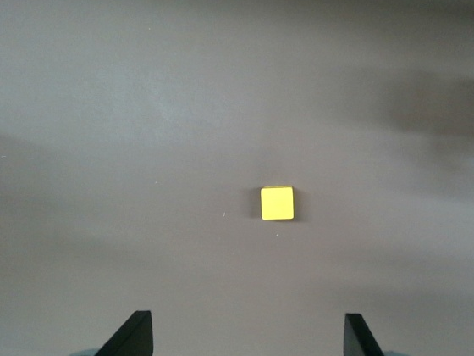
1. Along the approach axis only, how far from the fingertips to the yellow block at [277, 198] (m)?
about 0.358 meters
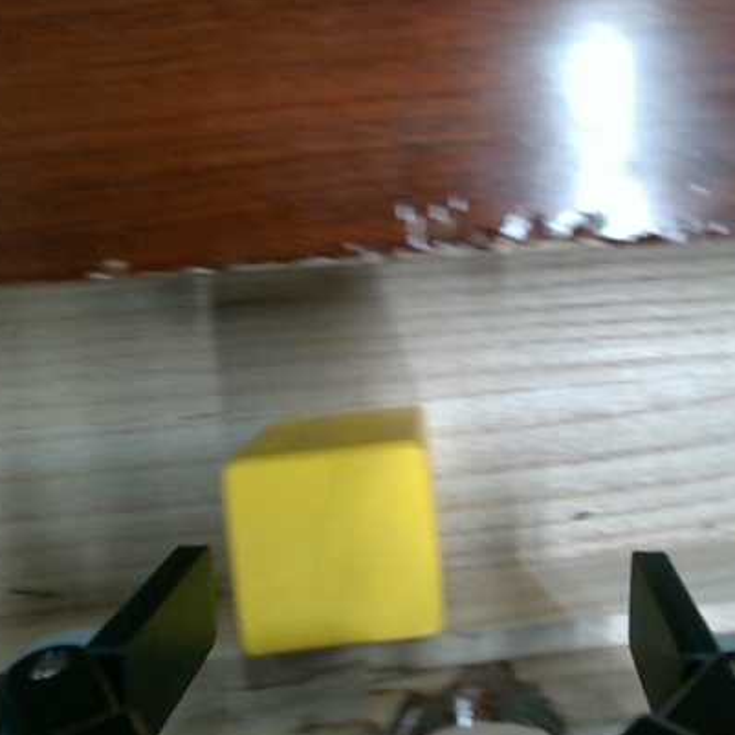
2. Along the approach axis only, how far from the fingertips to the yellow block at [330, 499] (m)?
about 0.011 meters
